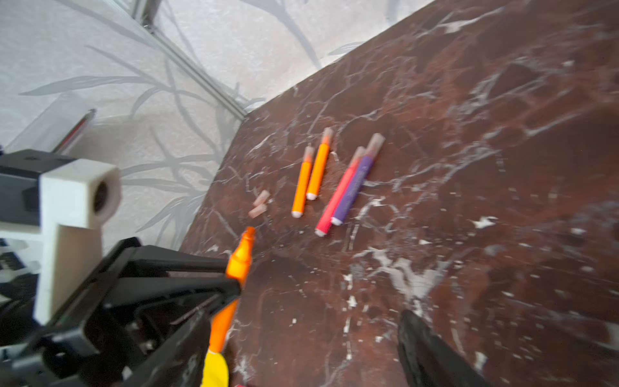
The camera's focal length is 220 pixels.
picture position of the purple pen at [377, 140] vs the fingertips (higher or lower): higher
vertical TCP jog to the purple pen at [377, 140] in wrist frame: up: 1.4 cm
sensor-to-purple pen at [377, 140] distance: 30.5 cm
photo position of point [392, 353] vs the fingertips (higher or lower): lower
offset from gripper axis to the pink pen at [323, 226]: right: 3.3 cm / down: 8.2 cm
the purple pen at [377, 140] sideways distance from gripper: right: 11.0 cm
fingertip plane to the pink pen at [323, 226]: 18.5 cm
